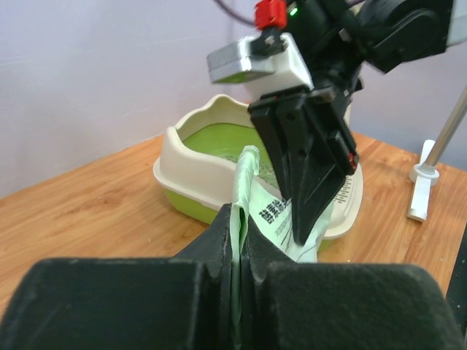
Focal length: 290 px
> How far must the end effector move forward until its tips are level with the litter box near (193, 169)?
[A] 4.9 in
[B] 8.4 in
[B]
> Give the lateral move that would center the gripper on the litter box.
[A] 2.9 in to the right
[B] 2.9 in to the left
[B]
